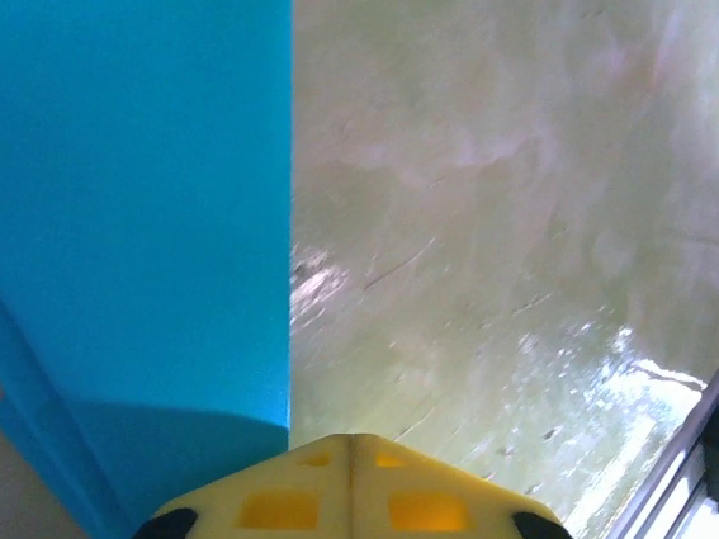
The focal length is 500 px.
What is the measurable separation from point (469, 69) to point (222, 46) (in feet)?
0.18

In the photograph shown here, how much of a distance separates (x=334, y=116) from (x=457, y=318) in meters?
0.06

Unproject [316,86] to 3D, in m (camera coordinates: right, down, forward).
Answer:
(-0.007, -0.031, 0.085)

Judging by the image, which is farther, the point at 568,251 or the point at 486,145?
the point at 568,251

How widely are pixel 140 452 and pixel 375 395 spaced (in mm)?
49

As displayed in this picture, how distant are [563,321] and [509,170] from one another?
5.3 centimetres

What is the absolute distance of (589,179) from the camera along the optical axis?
140 mm

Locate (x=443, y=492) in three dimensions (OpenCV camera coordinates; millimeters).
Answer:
(12, 32, 71)

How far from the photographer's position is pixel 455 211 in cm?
11.0

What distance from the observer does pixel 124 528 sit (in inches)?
3.03

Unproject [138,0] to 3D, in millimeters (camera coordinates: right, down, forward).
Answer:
(-29, -35, 65)

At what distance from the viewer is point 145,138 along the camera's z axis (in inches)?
2.69

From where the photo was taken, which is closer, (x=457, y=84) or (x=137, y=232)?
(x=137, y=232)

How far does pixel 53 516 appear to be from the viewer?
0.235 feet

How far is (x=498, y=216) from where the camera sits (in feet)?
0.39

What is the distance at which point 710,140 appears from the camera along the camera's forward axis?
0.601 feet

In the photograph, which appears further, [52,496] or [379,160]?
[379,160]

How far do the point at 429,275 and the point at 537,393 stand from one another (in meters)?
0.06

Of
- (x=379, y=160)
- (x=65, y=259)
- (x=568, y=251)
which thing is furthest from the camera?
(x=568, y=251)

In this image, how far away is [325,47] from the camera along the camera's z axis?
0.08m

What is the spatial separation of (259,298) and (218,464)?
29mm

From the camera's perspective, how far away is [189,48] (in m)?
0.07

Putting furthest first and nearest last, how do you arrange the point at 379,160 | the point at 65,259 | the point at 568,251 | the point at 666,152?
the point at 666,152, the point at 568,251, the point at 379,160, the point at 65,259
